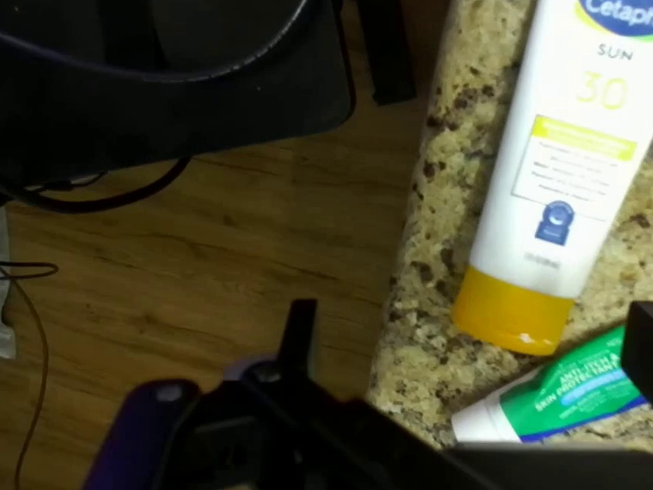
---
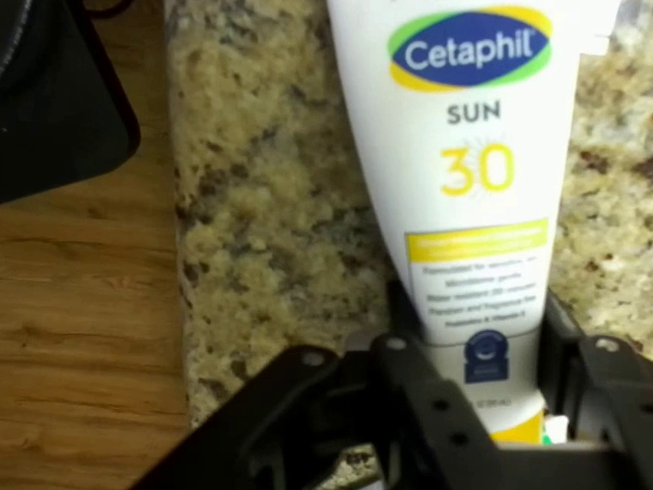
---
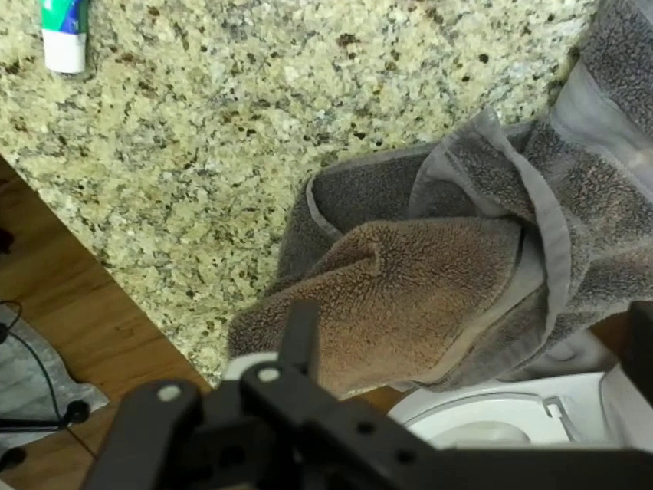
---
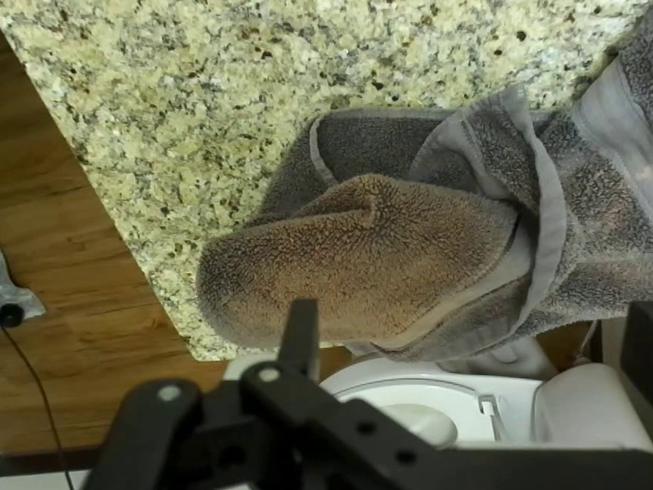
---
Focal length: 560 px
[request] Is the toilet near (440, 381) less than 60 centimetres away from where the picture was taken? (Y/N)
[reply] N.
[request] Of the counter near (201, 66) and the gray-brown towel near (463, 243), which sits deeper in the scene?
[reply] counter
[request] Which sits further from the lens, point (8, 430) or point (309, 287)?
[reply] point (8, 430)
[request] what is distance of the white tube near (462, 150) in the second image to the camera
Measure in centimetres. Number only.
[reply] 13.1
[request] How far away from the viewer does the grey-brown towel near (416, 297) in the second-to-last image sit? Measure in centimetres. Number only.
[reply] 34.7
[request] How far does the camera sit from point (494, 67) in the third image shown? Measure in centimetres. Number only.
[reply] 37.3
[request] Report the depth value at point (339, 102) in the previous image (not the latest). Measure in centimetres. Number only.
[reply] 39.8
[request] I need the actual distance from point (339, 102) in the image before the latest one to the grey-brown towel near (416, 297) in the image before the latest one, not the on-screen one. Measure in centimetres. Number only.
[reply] 15.0
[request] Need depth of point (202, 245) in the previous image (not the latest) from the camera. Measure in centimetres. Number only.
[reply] 47.9
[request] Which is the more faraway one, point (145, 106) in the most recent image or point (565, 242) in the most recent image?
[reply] point (145, 106) in the most recent image
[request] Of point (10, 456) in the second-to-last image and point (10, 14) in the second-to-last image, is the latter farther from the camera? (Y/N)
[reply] N.
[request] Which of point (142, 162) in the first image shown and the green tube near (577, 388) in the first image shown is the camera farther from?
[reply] point (142, 162) in the first image shown
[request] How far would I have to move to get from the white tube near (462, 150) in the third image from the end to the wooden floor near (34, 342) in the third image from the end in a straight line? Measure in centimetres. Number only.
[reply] 142.4
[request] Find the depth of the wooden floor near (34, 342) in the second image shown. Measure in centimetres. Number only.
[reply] 134.6
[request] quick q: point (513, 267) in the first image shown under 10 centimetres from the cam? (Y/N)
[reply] N.
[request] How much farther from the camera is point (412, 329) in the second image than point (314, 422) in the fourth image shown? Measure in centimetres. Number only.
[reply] 5.1
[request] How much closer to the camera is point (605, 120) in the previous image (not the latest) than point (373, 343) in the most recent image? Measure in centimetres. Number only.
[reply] 8.9
